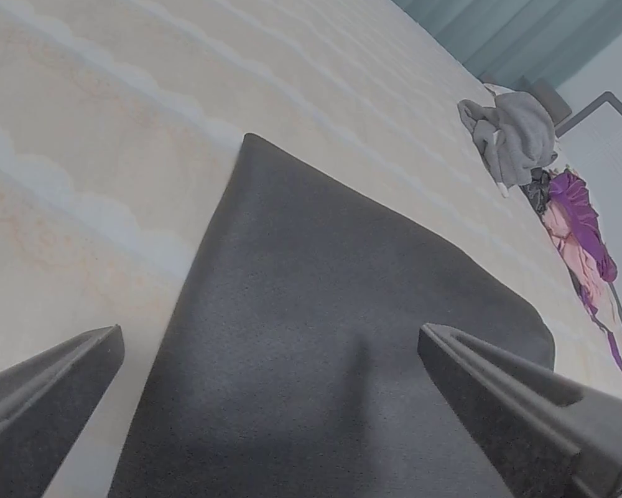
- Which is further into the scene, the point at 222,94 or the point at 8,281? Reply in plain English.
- When the point at 222,94 and the point at 8,281 are compared by camera distance, the farther is the point at 222,94.
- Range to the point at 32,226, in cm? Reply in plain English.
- Relative to the camera, the point at 32,226 sits at a depth of 8.4 centimetres.
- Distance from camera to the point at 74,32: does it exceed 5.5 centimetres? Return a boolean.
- True
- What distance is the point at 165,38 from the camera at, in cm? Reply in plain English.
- The depth of the point at 165,38 is 15.6 centimetres.
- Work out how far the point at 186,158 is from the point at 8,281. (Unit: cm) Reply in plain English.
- Straight-line distance, the point at 186,158 to the point at 8,281: 8.8 centimetres.
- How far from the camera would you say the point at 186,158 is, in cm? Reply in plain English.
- The point at 186,158 appears at a camera distance of 13.5 centimetres.
